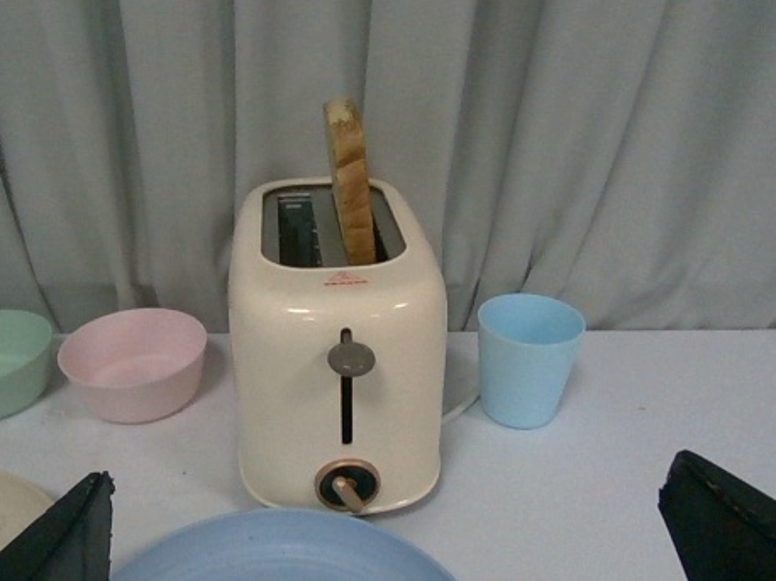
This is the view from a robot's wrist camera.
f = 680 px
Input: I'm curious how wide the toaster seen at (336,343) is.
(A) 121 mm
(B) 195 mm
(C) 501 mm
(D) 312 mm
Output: A
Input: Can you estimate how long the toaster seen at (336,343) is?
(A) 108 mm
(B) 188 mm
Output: B
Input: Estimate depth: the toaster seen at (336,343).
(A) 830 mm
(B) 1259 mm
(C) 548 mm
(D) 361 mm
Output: D
